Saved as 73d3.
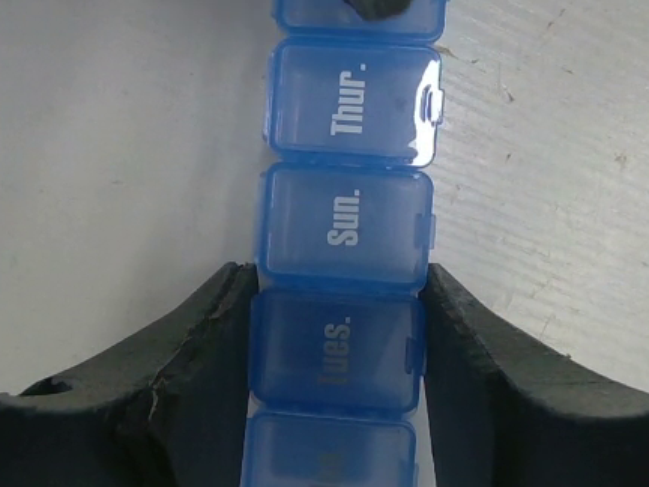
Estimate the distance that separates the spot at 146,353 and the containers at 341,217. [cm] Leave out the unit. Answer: 5.9
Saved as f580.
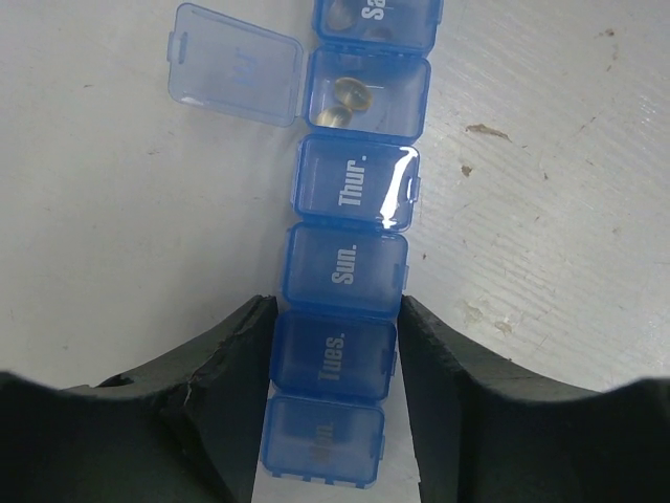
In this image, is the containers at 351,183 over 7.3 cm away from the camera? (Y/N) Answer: Y
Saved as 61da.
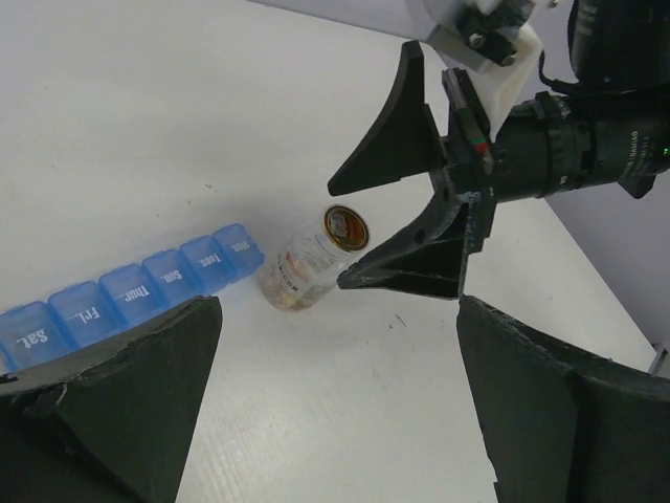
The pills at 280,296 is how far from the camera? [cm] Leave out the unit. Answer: 31.9
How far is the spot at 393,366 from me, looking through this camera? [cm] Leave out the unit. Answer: 36.5
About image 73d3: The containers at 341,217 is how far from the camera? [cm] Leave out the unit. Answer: 13.4
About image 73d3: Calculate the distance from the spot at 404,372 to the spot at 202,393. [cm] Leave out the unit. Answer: 5.6
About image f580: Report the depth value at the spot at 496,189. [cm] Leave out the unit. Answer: 15.2
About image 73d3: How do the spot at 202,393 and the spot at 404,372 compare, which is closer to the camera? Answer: spot at 202,393
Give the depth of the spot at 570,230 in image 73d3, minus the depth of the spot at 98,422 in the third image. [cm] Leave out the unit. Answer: 7.8
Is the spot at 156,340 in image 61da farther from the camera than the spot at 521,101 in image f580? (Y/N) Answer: N
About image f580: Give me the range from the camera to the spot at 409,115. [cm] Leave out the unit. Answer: 13.3
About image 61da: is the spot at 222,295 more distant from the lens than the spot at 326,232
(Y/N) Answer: Y
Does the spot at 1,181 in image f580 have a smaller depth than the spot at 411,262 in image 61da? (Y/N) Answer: Y
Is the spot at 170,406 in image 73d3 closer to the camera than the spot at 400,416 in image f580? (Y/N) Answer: Y
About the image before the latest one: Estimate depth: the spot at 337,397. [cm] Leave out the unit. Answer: 13.5
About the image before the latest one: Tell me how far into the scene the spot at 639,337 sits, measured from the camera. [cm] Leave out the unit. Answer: 15.3
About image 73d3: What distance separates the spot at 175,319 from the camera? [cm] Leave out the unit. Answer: 10.4
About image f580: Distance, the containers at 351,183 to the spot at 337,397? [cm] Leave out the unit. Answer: 7.0
